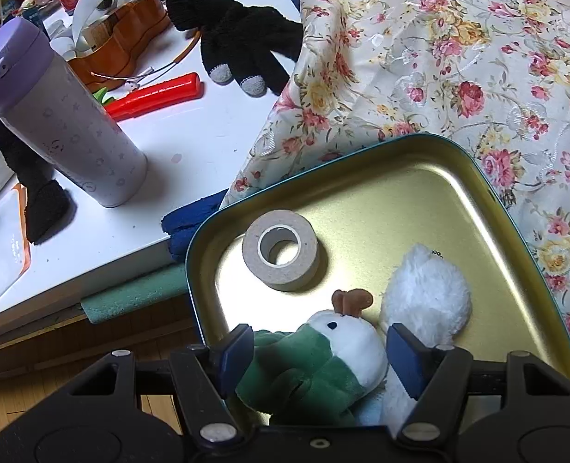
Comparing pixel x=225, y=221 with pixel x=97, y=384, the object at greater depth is pixel x=225, y=221.
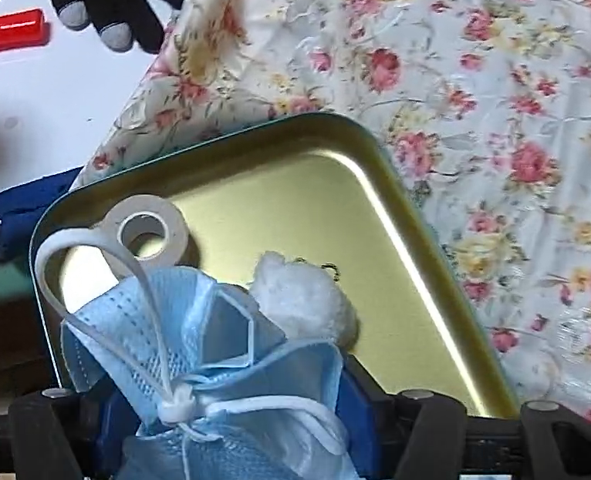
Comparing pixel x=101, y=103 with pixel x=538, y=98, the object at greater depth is pixel x=101, y=103.
